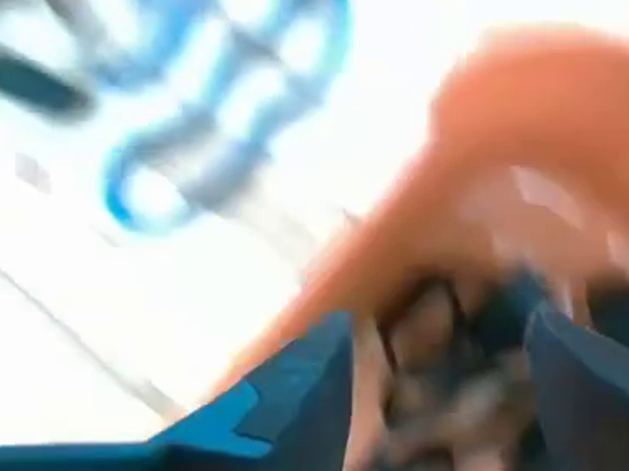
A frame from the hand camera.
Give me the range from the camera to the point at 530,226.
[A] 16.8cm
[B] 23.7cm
[B]

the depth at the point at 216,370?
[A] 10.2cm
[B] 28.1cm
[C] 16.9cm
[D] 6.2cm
[B]

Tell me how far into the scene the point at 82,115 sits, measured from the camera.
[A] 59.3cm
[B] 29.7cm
[B]

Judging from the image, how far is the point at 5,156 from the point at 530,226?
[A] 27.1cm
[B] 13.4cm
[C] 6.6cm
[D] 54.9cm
[A]

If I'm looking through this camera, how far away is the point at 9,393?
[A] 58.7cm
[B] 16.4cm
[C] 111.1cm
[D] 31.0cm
[D]

